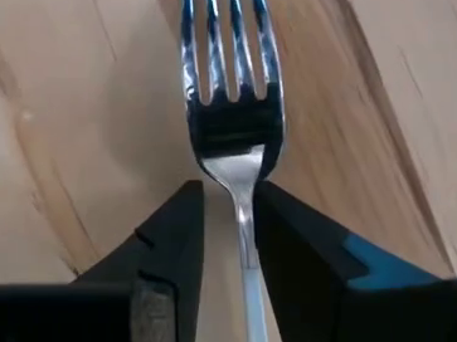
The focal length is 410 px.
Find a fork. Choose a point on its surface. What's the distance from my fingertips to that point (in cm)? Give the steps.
Where the fingertips would meet: at (235, 197), depth ≈ 10.9 cm
Fork: at (234, 126), depth ≈ 8.6 cm
Ahead = object depth - fingertip depth = 8.6 - 10.9 = -2.3 cm
Right of the fingertips ≈ -0.2 cm
Down from the fingertips ≈ -1.9 cm
Straight-line distance = sqrt(ahead^2 + right^2 + down^2) = sqrt((-2.3)^2 + (-0.2)^2 + (-1.9)^2) = 3.0 cm
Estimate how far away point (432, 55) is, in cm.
9.1
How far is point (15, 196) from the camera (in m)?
0.104
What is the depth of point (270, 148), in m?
0.087
